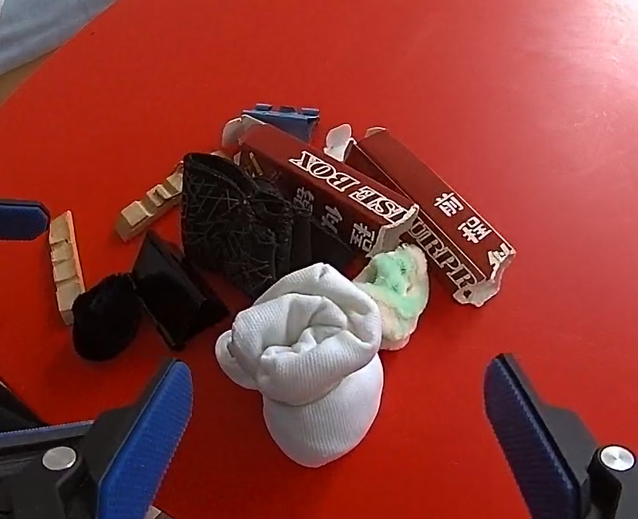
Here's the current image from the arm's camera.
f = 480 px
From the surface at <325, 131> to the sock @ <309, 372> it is 0.14 metres.
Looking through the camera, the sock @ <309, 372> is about 0.11 metres away.
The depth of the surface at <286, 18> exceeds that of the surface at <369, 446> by 0.13 metres.
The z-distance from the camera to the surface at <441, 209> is 0.17 metres.
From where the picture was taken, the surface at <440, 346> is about 0.16 metres away.
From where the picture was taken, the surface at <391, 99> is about 0.22 metres away.
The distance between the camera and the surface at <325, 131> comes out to 0.21 metres.
